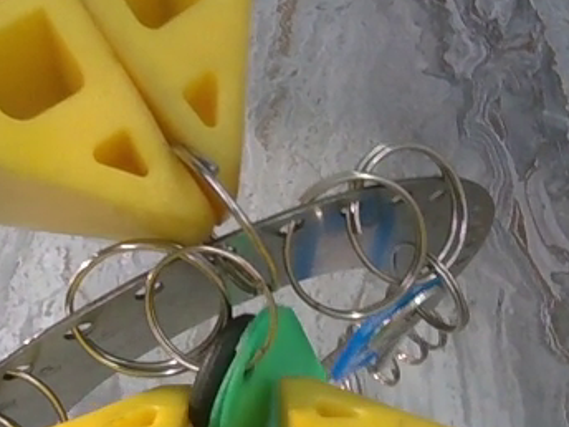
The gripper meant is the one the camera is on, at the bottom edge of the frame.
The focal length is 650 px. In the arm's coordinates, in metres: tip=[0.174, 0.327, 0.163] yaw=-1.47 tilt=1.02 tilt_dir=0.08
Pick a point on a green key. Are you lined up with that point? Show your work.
Green key: at (260, 379)
Going straight down, the gripper lands at: (237, 412)
Offset right in the image: about 0.004 m
Offset up in the image: about 0.006 m
Image right, in the arm's axes = (cos(yaw), sin(yaw)) = (cos(-1.47), sin(-1.47)) = (0.101, -0.995)
Image up, in the arm's axes = (-sin(yaw), cos(yaw)) = (0.995, 0.101)
Move = offset right * image right + offset up * image up = 0.004 * (0.101, -0.995) + 0.006 * (0.995, 0.101) = (0.006, -0.003) m
New position = tip + move = (0.174, 0.327) + (0.006, -0.003) = (0.180, 0.324) m
Length of the move = sqrt(0.006^2 + (-0.003)^2) = 0.007 m
Lined up (within 0.02 m)? 0.007 < 0.02, so yes
